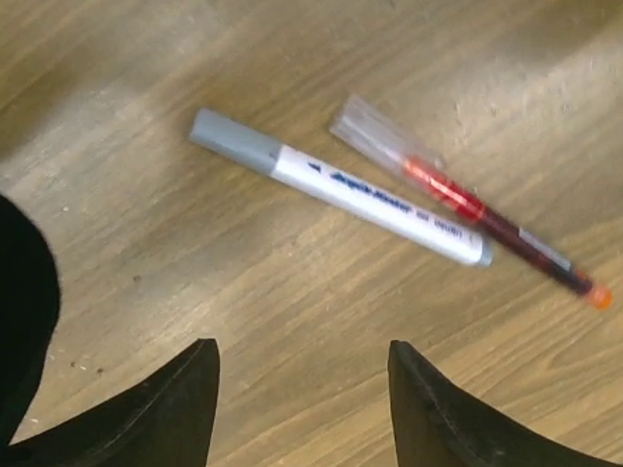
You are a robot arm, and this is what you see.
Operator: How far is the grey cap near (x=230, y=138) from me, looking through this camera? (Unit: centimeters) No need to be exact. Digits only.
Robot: 19
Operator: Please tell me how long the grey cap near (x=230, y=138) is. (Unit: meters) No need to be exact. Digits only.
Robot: 0.03
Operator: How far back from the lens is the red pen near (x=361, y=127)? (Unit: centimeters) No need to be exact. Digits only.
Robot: 20
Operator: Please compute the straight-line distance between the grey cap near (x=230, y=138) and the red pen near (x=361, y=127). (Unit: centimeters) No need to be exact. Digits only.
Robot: 5
